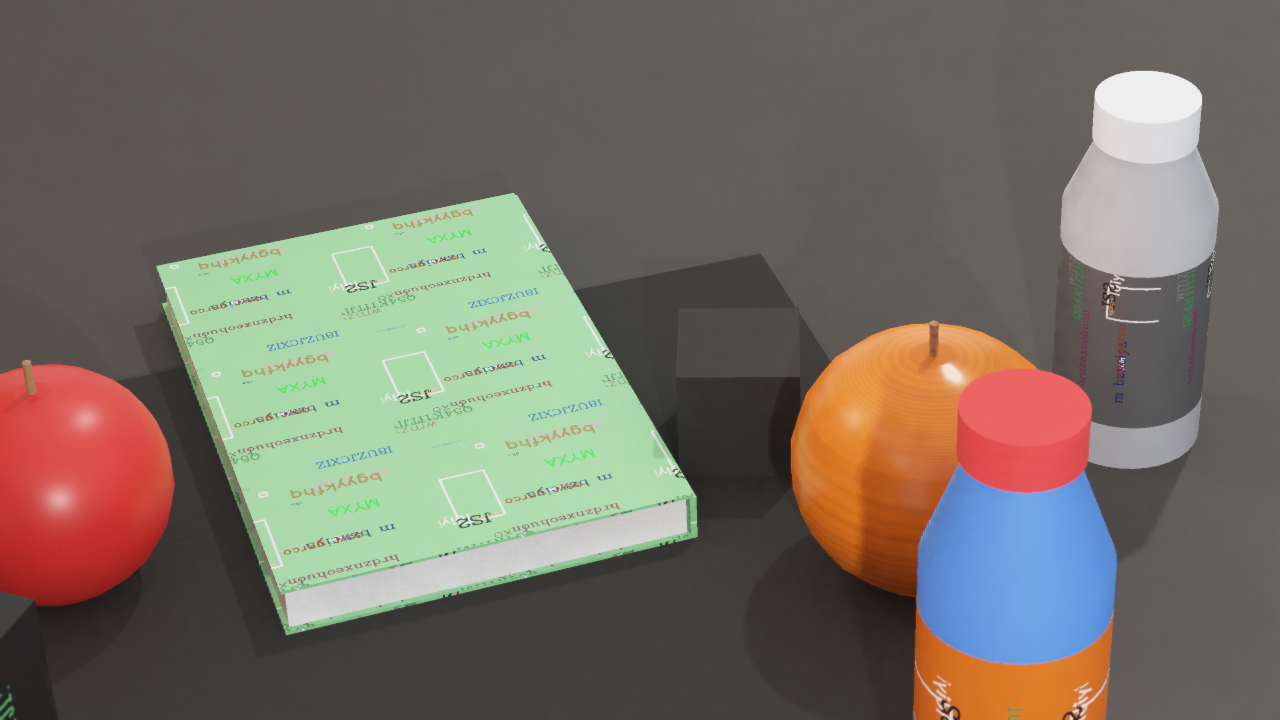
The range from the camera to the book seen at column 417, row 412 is 34.6 inches.
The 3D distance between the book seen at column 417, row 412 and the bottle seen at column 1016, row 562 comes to 10.5 inches.
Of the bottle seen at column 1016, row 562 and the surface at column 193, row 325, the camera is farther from the surface at column 193, row 325.
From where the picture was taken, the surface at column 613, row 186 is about 40.0 inches away.
